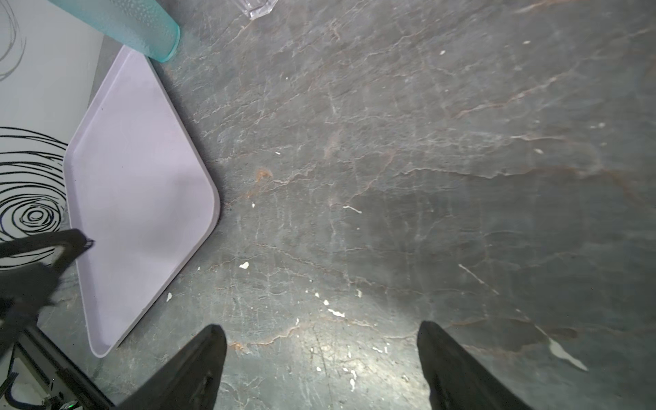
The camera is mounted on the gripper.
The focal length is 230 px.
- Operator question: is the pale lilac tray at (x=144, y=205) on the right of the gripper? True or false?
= false
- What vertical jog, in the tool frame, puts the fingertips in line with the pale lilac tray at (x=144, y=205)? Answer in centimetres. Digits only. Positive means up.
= -5.2
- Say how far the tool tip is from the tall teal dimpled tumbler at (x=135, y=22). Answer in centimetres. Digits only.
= 40.0
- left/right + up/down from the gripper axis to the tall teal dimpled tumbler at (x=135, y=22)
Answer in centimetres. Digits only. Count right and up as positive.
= (-22.7, 14.9)
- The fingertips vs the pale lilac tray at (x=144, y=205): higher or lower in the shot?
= lower
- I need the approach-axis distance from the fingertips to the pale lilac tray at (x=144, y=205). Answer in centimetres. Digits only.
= 21.2
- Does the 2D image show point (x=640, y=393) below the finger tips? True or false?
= true
